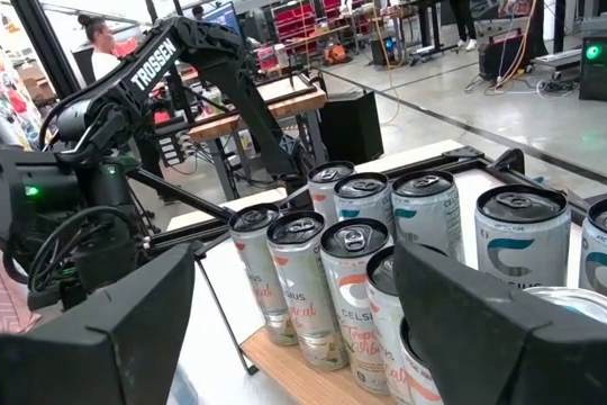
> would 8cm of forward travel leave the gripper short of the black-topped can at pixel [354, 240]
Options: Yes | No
Yes
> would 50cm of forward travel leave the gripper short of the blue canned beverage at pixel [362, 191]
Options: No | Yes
No
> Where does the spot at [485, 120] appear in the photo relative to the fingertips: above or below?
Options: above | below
above
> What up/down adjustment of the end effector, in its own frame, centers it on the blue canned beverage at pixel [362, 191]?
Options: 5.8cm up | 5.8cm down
5.8cm down
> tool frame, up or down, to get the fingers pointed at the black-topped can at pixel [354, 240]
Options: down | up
down
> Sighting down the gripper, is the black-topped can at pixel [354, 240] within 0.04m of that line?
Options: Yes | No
No
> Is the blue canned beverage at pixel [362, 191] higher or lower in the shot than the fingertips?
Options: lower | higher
higher
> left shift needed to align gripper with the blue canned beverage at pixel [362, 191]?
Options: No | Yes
No
